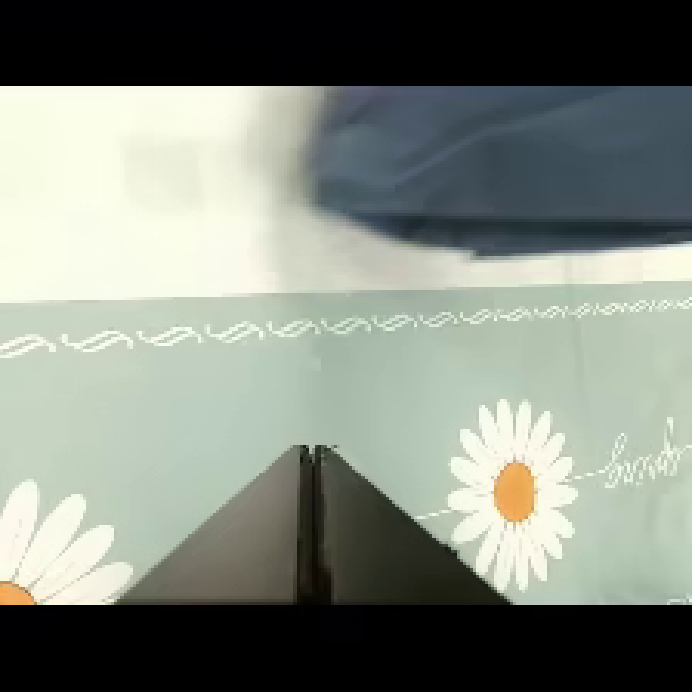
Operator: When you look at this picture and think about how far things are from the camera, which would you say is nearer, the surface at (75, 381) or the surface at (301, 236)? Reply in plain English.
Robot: The surface at (75, 381) is in front.
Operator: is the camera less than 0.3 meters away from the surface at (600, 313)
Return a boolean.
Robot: False
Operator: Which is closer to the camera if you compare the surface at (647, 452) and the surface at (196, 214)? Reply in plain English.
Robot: It looks like the surface at (196, 214) is nearer.
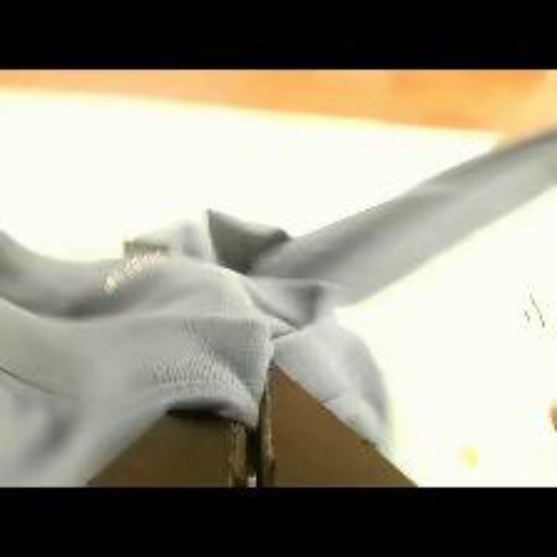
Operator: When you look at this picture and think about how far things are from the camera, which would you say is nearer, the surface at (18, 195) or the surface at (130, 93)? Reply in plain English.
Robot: The surface at (18, 195) is in front.
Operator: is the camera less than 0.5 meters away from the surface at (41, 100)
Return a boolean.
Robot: False
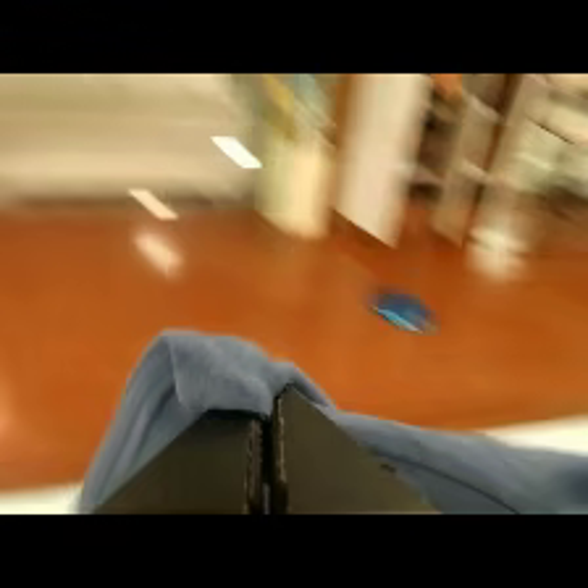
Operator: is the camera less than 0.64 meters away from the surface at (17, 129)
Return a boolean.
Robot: False
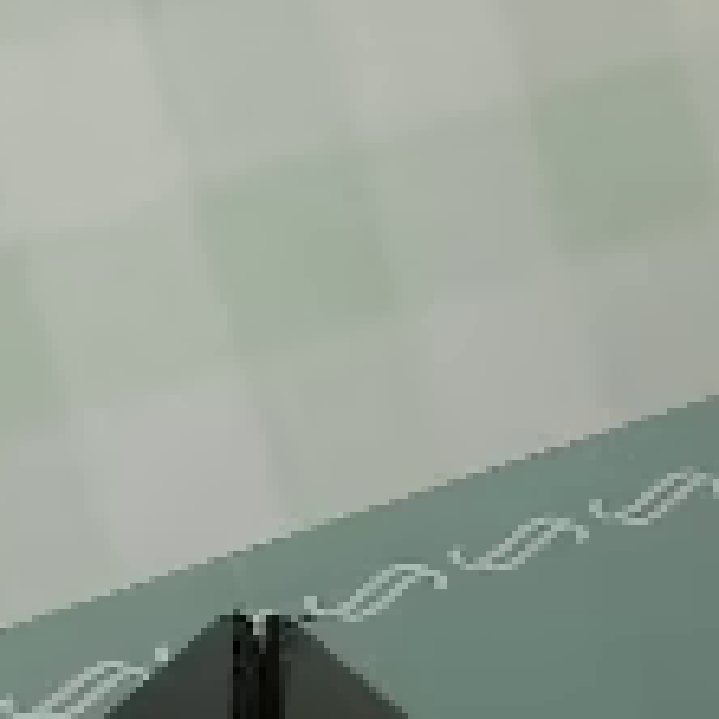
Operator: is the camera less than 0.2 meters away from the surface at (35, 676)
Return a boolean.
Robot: False
